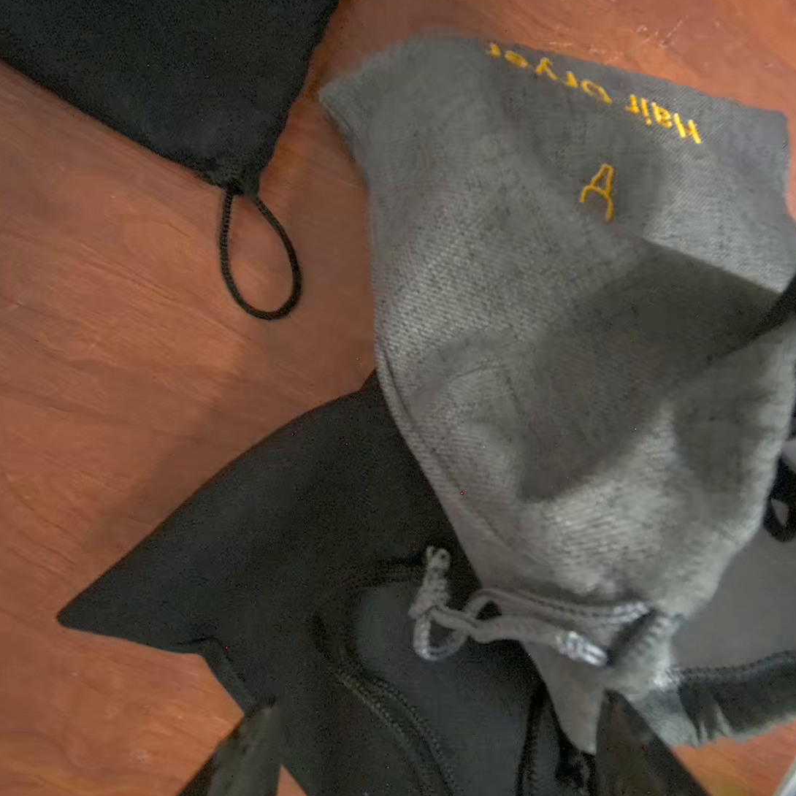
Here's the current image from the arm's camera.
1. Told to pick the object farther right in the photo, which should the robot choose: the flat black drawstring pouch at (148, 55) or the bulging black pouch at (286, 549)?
The bulging black pouch
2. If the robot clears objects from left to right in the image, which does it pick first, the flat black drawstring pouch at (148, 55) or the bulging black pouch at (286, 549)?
The flat black drawstring pouch
